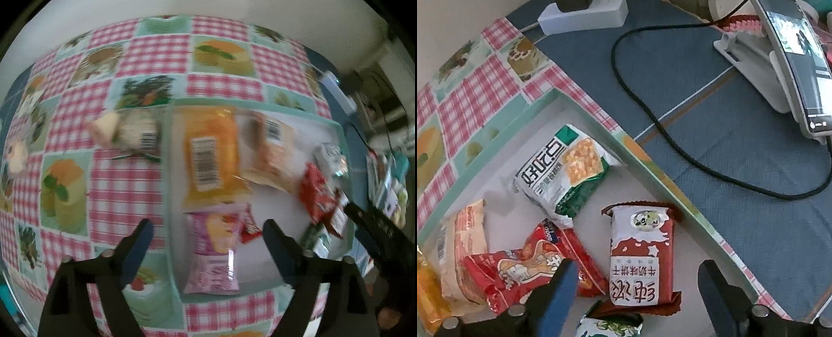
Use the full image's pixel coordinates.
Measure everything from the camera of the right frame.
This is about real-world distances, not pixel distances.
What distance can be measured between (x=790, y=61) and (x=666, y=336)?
0.247 metres

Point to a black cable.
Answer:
(670, 142)

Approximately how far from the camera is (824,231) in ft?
0.479

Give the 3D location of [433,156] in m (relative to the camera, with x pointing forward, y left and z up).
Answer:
(0.253, 0.262, 0.027)

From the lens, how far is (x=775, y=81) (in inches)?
7.80

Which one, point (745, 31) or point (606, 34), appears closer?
point (745, 31)

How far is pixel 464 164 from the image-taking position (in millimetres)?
233

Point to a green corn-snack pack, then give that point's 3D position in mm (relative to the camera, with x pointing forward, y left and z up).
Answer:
(565, 169), at (169, 42, -1)

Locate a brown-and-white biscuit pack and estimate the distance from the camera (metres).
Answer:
[641,256], 0.141 metres

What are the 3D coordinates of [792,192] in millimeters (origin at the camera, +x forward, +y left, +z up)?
(164, -139, -16)

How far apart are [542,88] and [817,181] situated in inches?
11.43

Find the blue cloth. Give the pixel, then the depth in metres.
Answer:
(749,197), 0.169 metres

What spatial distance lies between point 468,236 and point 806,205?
28.7 centimetres

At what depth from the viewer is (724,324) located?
0.065 metres

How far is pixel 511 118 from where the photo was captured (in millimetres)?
241

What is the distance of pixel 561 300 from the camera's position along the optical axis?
0.082 m

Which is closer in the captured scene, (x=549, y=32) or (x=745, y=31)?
(x=745, y=31)

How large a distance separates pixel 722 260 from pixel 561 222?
0.116m

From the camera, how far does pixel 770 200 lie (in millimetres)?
165

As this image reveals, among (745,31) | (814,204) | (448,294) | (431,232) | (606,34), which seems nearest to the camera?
(448,294)

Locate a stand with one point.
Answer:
(758, 68)

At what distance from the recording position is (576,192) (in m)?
0.164
